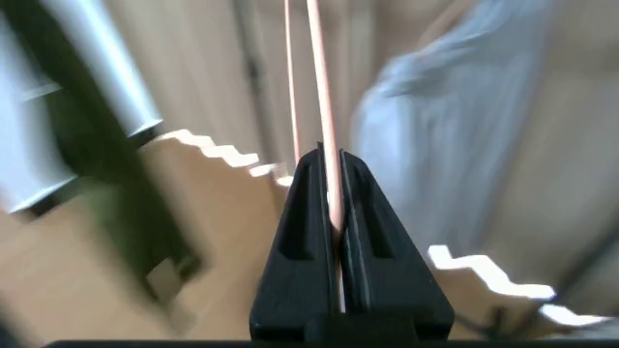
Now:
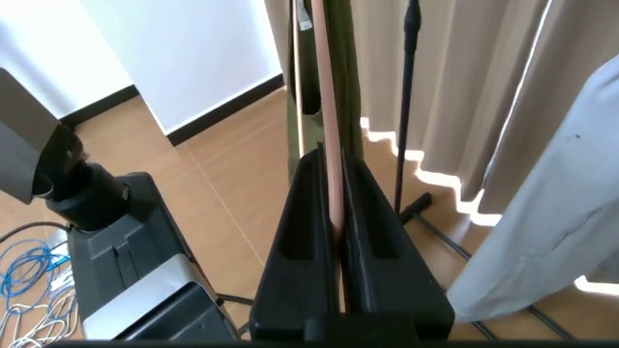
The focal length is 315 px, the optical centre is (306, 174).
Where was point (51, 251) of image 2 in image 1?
out of view
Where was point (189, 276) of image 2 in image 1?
out of view
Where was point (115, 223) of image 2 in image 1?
out of view
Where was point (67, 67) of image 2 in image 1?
out of view
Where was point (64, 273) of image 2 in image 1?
out of view
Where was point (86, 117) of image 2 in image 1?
out of view
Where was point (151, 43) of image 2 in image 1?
out of view
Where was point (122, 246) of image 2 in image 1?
out of view
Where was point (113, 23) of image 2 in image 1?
out of view
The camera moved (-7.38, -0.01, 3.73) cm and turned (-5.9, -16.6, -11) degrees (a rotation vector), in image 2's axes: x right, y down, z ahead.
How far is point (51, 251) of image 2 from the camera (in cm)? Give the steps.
Match in image 1: out of view, so can't triangulate
Depth by eye ≈ 148.9 cm
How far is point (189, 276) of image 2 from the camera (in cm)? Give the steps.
Match in image 1: out of view, so can't triangulate
Depth by eye ≈ 39.6 cm
